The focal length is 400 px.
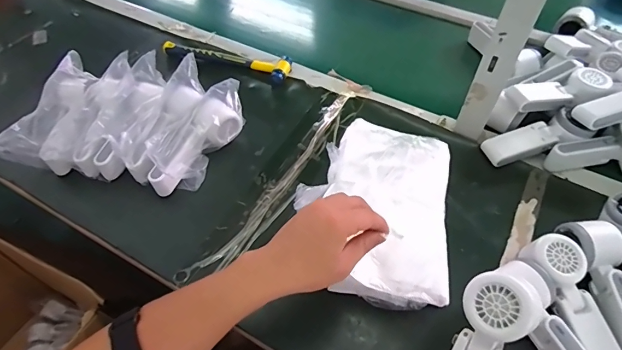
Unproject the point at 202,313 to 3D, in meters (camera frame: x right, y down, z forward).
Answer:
(-0.096, 0.122, 0.350)

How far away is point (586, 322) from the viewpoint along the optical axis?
430mm

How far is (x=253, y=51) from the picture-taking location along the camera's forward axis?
757mm

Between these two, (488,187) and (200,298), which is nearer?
(200,298)

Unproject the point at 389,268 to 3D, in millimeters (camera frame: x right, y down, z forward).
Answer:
(87, 104, 438)

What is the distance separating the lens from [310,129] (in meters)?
0.633

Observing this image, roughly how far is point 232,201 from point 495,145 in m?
0.390

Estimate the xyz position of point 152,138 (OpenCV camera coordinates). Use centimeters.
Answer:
(-21.5, -4.9, 53.7)

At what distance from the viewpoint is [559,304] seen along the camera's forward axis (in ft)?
1.432

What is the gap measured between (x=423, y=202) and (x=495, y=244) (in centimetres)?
11.5

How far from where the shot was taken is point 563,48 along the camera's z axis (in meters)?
0.640

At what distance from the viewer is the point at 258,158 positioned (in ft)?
1.988

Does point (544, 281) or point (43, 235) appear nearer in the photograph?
point (544, 281)

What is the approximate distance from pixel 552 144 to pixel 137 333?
0.574 metres

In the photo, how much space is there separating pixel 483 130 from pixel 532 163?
84mm

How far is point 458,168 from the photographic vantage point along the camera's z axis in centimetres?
58.0

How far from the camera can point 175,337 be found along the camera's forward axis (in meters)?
0.342

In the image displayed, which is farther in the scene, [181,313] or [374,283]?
[374,283]

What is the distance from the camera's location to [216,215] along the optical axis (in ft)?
1.760

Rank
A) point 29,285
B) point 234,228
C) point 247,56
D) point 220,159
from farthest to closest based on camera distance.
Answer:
1. point 29,285
2. point 247,56
3. point 220,159
4. point 234,228

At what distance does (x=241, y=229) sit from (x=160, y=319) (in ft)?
0.628

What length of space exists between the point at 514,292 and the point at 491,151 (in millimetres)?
294

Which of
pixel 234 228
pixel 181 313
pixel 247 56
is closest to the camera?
pixel 181 313
